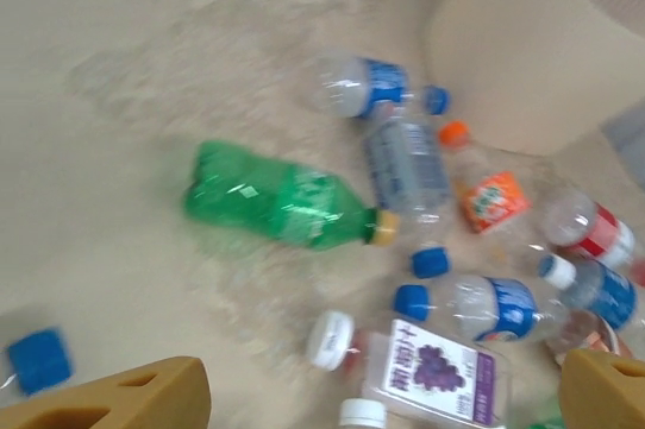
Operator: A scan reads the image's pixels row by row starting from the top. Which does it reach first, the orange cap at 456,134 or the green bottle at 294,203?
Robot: The orange cap.
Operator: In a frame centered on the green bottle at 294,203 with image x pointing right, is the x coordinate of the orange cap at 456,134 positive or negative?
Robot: Positive.
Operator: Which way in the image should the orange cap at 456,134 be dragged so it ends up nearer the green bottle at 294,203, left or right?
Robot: Left.
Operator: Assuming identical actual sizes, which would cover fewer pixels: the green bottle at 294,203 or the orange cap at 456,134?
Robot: The orange cap.
